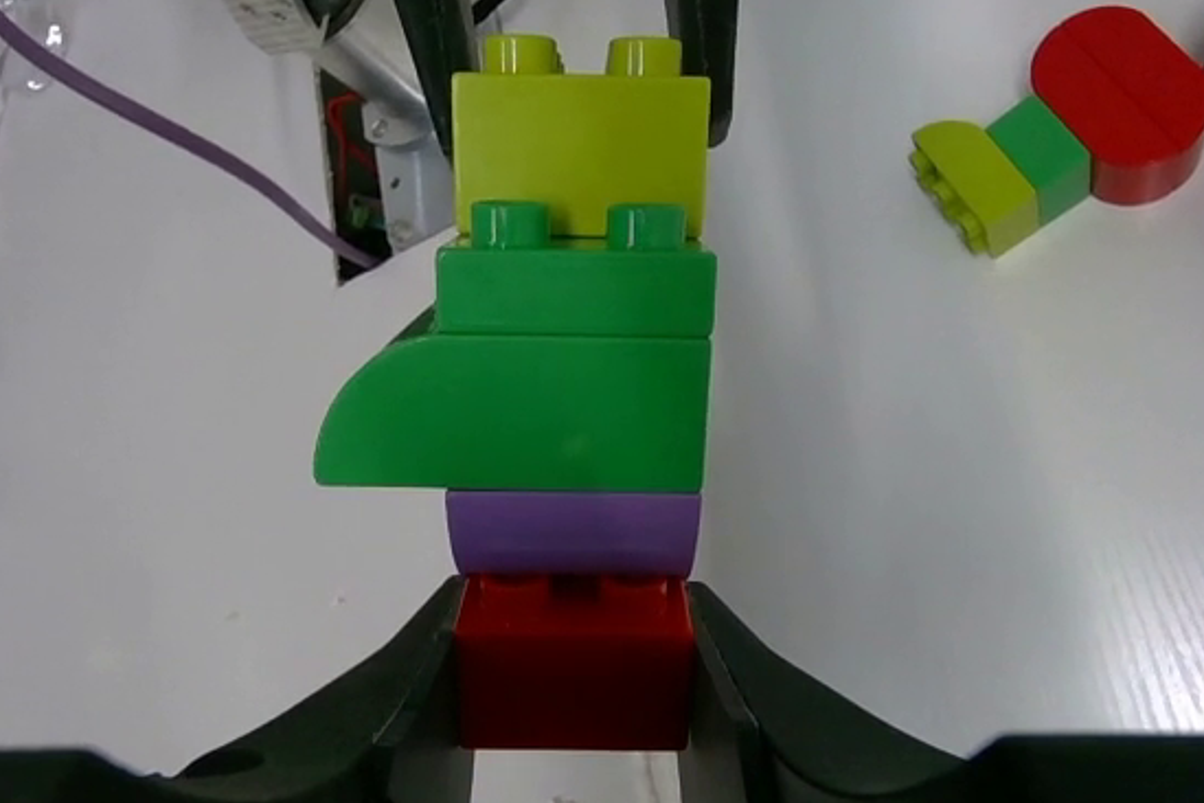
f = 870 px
[request] Now find how far the curved green brick at (439, 411) is from the purple brick at (509, 532).
[reply] 18 mm
[request] Looking at the curved green brick at (439, 411), how wide is it?
[reply] 18 mm
[request] So how long's the curved green brick at (439, 411)?
[reply] 44 mm
[request] Depth-wise, which is further back, the curved green brick at (439, 411) or the yellow-green brick at (981, 191)?
[reply] The yellow-green brick
[request] How much length does the purple brick at (509, 532) have?
[reply] 31 mm
[request] The yellow-green brick at (981, 191): how long?
[reply] 52 mm
[request] what is distance of the purple brick at (509, 532) to the camera
[reply] 110 mm
